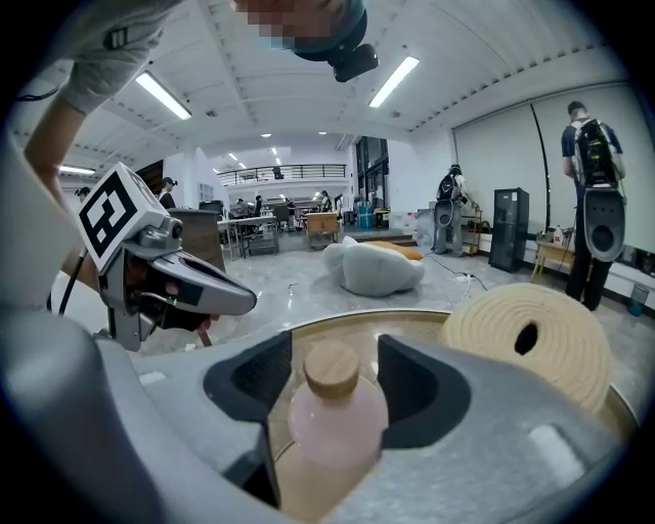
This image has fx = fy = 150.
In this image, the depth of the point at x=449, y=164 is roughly 2.5 meters.
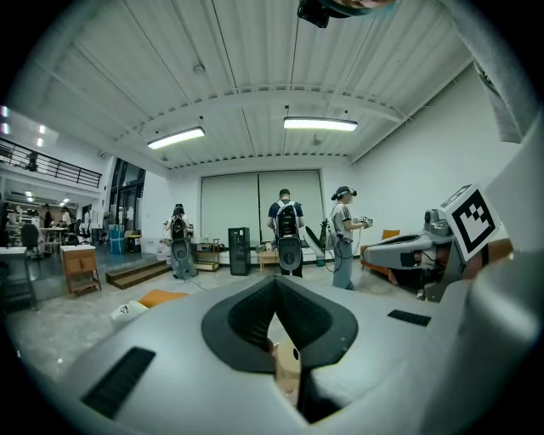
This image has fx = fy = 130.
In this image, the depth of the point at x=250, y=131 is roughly 2.3 meters.
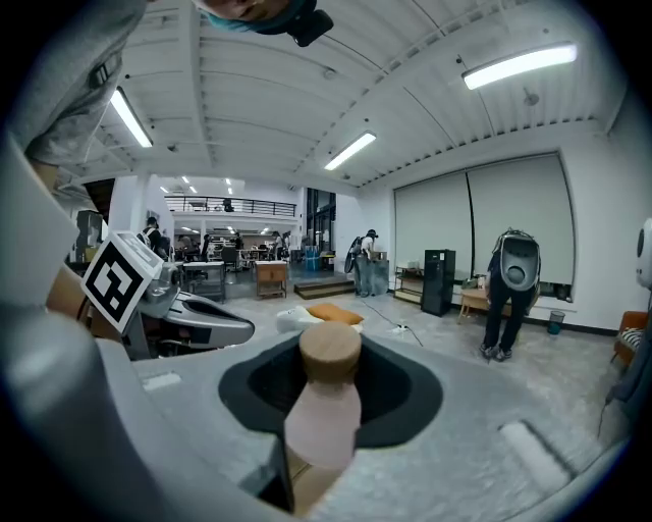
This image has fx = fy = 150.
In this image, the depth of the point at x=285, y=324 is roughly 1.4 meters.
